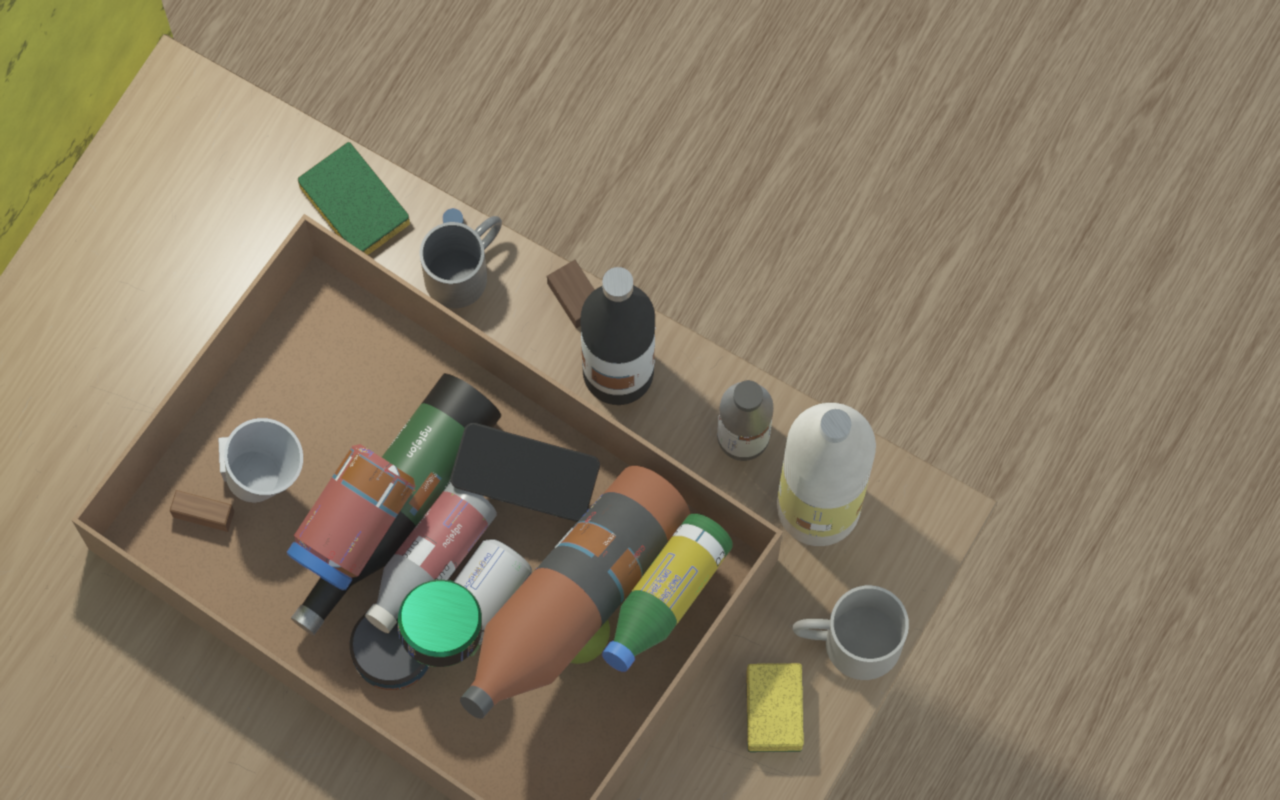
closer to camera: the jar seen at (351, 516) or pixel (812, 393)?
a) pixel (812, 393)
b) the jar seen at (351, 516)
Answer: b
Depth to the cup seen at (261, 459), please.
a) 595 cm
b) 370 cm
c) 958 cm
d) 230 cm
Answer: b
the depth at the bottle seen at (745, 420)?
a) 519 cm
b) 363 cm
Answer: b
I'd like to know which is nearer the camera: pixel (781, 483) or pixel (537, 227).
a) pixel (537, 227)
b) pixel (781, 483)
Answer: b
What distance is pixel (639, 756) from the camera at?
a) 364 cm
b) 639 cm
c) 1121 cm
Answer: a
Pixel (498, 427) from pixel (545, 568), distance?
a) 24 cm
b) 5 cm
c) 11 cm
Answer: a
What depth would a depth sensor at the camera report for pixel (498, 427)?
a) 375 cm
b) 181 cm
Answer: a
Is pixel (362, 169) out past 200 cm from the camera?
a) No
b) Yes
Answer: b
